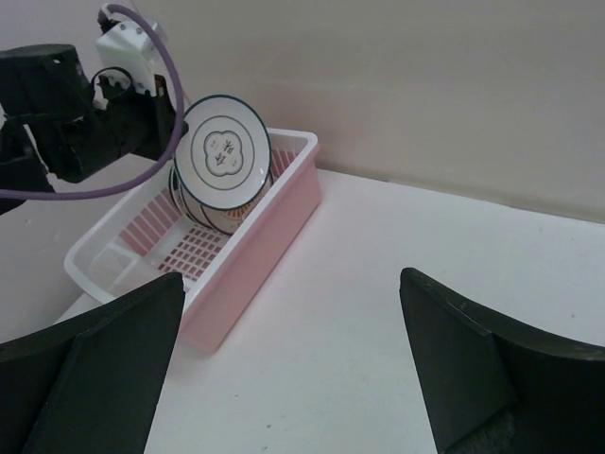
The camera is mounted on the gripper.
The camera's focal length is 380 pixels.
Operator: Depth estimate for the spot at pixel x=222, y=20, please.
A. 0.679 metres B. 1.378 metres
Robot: A
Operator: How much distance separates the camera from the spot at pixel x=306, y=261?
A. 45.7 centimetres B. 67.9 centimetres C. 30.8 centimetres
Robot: B
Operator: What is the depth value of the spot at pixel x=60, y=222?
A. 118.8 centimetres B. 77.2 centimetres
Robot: B
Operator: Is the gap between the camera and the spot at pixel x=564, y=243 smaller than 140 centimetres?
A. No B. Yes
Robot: B
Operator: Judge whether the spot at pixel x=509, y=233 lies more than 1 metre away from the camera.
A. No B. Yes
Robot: A
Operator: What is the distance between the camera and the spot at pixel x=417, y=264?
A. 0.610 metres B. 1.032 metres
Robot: A
